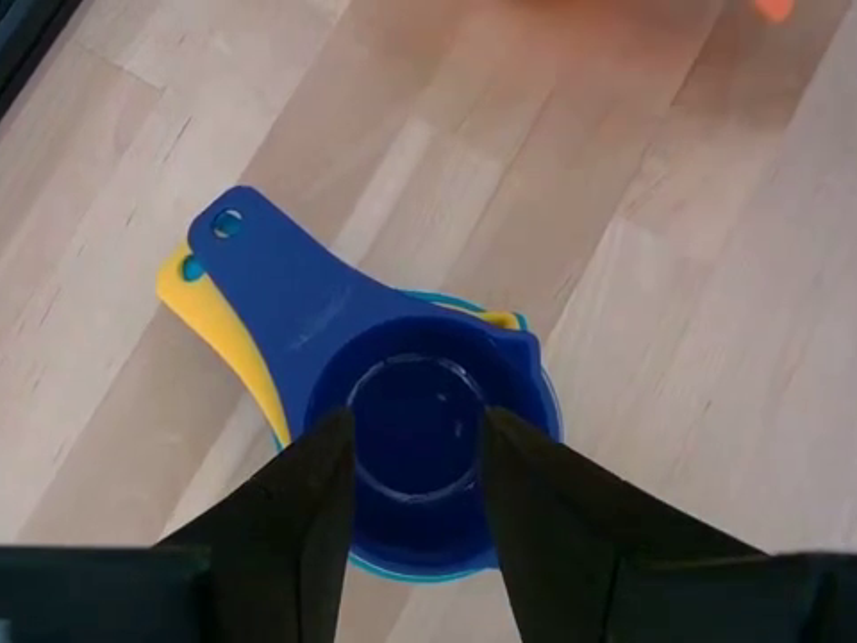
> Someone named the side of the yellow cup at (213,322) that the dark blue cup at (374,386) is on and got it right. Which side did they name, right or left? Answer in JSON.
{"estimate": "right"}
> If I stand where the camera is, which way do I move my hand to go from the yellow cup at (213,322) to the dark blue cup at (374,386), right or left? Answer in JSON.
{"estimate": "right"}
